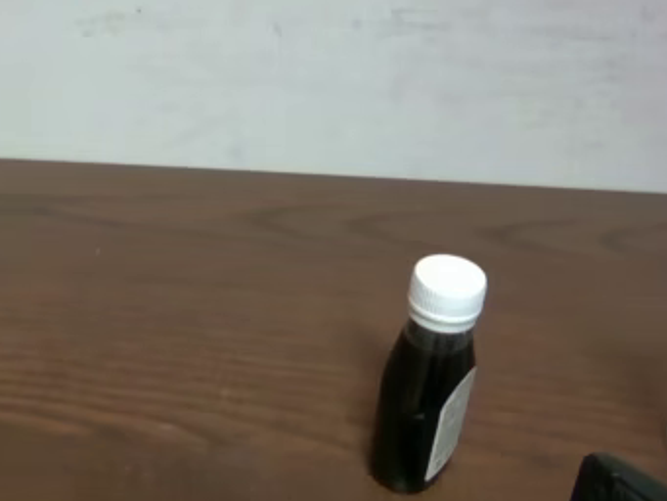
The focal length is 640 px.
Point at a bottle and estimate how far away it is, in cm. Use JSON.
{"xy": [431, 368], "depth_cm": 26.8}
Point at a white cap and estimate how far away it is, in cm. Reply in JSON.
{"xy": [448, 280], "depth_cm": 25.6}
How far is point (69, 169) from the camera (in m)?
0.621
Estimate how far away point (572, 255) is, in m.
0.492
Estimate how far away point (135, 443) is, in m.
0.325
